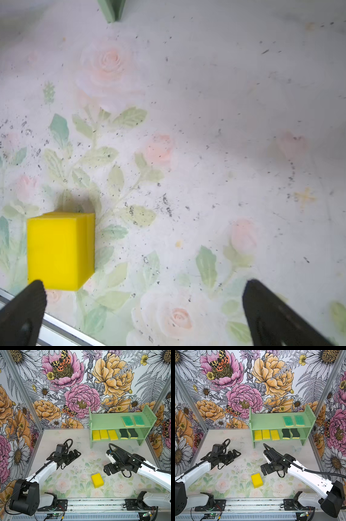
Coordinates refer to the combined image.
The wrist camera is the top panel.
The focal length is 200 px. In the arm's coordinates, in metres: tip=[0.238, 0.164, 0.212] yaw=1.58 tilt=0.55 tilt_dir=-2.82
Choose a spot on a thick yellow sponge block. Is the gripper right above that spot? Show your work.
Thick yellow sponge block: at (61, 250)
Where the gripper would land: (168, 220)
Gap right in the image ~ -0.130 m
Gap up in the image ~ -0.028 m
Image right, in the arm's axes = (cos(yaw), sin(yaw)) = (cos(1.58), sin(1.58)) = (-0.009, 1.000)
Image up, in the arm's axes = (-sin(yaw), cos(yaw)) = (-1.000, -0.009)
Move = gap right * image right + gap up * image up = -0.130 * (-0.009, 1.000) + (-0.028) * (-1.000, -0.009) = (0.029, -0.130) m
Goal = tip + move = (0.238, 0.164) + (0.029, -0.130) = (0.267, 0.034) m
Distance to move = sqrt(0.029**2 + (-0.130)**2) = 0.133 m
Lined up (within 0.02 m)? 0.133 >= 0.02, so no
